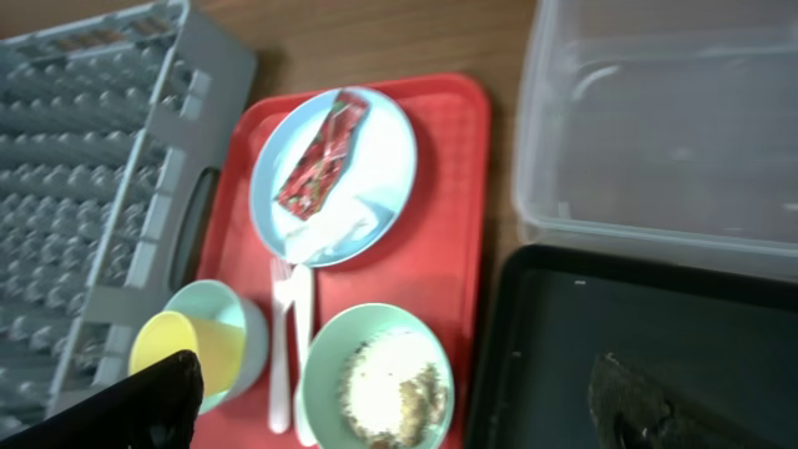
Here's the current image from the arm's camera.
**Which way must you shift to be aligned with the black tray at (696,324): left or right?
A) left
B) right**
B

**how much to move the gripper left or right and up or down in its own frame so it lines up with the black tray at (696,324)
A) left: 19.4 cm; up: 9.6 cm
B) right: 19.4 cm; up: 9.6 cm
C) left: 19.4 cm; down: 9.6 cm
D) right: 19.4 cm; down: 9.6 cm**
D

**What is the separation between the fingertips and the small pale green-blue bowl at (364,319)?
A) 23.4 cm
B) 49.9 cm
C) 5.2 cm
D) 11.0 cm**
A

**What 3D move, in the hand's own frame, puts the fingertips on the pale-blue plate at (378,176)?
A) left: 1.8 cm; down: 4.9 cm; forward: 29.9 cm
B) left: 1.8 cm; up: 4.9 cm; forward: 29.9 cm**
A

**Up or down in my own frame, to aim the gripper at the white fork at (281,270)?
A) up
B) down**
B

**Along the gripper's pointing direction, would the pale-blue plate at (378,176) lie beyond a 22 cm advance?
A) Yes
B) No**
A

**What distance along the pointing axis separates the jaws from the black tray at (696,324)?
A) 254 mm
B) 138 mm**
B

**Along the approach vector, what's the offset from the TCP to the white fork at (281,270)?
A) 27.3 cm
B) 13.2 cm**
A

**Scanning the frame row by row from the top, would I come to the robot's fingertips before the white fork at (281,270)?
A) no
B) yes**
A

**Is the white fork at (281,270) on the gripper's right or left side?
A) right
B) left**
B

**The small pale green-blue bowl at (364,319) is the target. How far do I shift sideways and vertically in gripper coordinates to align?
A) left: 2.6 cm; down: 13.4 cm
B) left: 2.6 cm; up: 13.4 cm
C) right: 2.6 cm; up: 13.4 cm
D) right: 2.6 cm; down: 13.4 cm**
A

